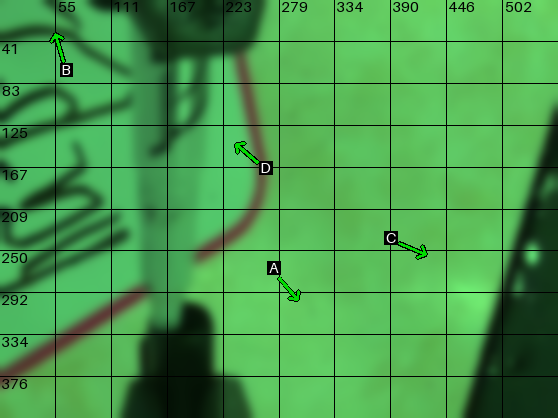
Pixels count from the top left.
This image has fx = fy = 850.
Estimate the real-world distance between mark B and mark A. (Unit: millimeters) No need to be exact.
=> 187 mm
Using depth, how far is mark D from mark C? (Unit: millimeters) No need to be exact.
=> 116 mm
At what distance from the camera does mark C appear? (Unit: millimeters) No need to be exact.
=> 403 mm
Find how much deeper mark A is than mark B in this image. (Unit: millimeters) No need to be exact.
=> 137 mm
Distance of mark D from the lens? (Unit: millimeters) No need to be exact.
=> 337 mm
